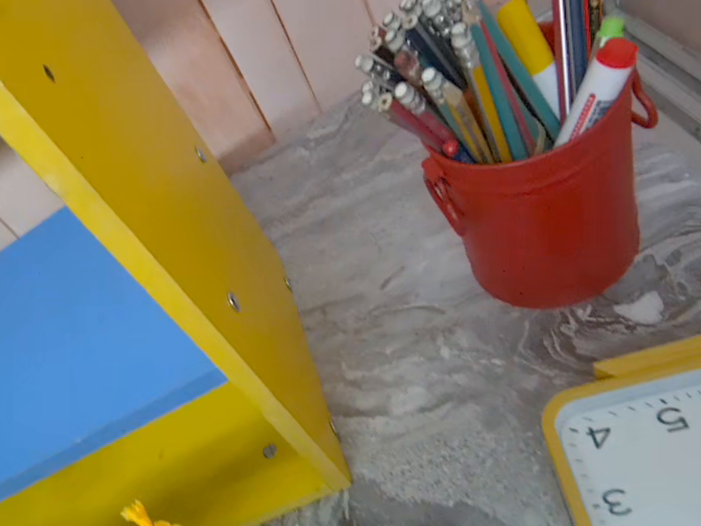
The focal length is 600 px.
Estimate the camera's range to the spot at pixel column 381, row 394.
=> 397 mm.
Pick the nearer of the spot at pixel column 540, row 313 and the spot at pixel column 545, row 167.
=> The spot at pixel column 545, row 167.
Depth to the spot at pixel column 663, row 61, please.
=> 538 mm.
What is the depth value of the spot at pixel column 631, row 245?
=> 388 mm.
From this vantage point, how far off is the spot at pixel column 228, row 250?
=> 334 mm.
